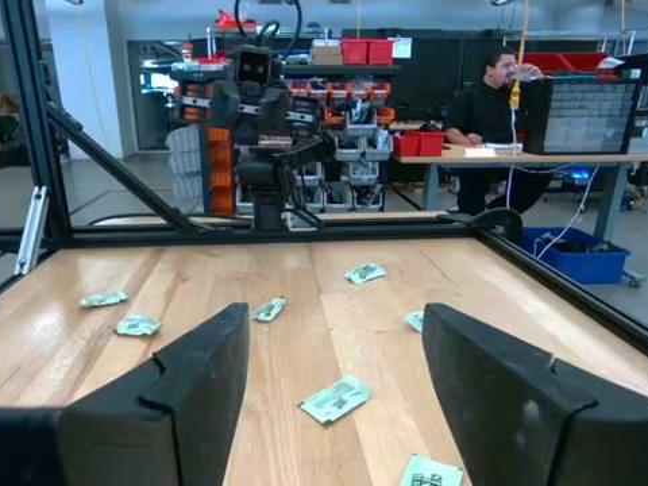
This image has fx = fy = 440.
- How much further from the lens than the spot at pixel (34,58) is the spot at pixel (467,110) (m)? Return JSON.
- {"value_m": 1.94}
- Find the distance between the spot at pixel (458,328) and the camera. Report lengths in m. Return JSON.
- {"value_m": 0.09}
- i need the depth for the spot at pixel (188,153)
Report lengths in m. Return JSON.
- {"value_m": 2.50}
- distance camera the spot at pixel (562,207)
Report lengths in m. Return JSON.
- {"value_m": 3.81}
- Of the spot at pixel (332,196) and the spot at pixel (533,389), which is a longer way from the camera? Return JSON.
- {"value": "spot at pixel (332,196)"}
